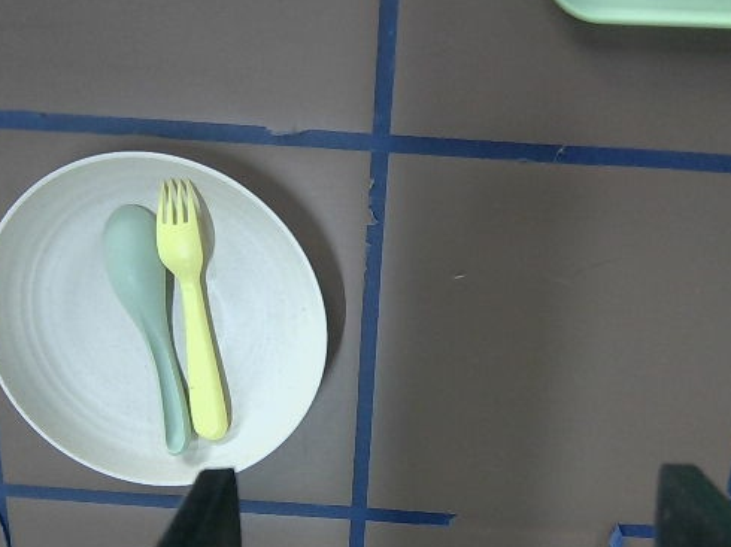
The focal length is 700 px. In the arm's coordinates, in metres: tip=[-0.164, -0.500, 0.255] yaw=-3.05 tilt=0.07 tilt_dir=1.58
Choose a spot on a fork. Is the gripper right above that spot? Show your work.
Fork: pixel (194, 319)
Where the gripper would land: (427, 262)
Error right in the picture ≈ -0.135 m
Error up in the picture ≈ -0.030 m
Picture right, in the arm's axes = (cos(yaw), sin(yaw)) = (cos(-3.05), sin(-3.05)) = (-0.996, -0.091)
Picture up, in the arm's axes = (-sin(yaw), cos(yaw)) = (0.091, -0.996)
Move = error right × picture right + error up × picture up = -0.135 × (-0.996, -0.091) + (-0.030) × (0.091, -0.996) = (0.132, 0.042) m
New position = tip + move = (-0.164, -0.500) + (0.132, 0.042) = (-0.032, -0.458) m
Distance to move = √(0.132² + 0.042²) = 0.139 m
Lined up (within 0.02 m)? 0.139 ≥ 0.02, so no
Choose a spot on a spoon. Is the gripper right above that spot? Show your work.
Spoon: pixel (154, 303)
Where the gripper would land: (427, 262)
Error right in the picture ≈ -0.157 m
Error up in the picture ≈ -0.019 m
Picture right, in the arm's axes = (cos(yaw), sin(yaw)) = (cos(-3.05), sin(-3.05)) = (-0.996, -0.091)
Picture up, in the arm's axes = (-sin(yaw), cos(yaw)) = (0.091, -0.996)
Move = error right × picture right + error up × picture up = -0.157 × (-0.996, -0.091) + (-0.019) × (0.091, -0.996) = (0.155, 0.033) m
New position = tip + move = (-0.164, -0.500) + (0.155, 0.033) = (-0.009, -0.467) m
Distance to move = √(0.155² + 0.033²) = 0.158 m
Lined up (within 0.02 m)? 0.158 ≥ 0.02, so no
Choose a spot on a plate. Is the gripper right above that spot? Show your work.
Plate: pixel (57, 331)
Where the gripper would land: (427, 262)
Error right in the picture ≈ -0.221 m
Error up in the picture ≈ -0.038 m
Picture right, in the arm's axes = (cos(yaw), sin(yaw)) = (cos(-3.05), sin(-3.05)) = (-0.996, -0.091)
Picture up, in the arm's axes = (-sin(yaw), cos(yaw)) = (0.091, -0.996)
Move = error right × picture right + error up × picture up = -0.221 × (-0.996, -0.091) + (-0.038) × (0.091, -0.996) = (0.217, 0.058) m
New position = tip + move = (-0.164, -0.500) + (0.217, 0.058) = (0.053, -0.442) m
Distance to move = √(0.217² + 0.058²) = 0.225 m
Lined up (within 0.02 m)? 0.225 ≥ 0.02, so no
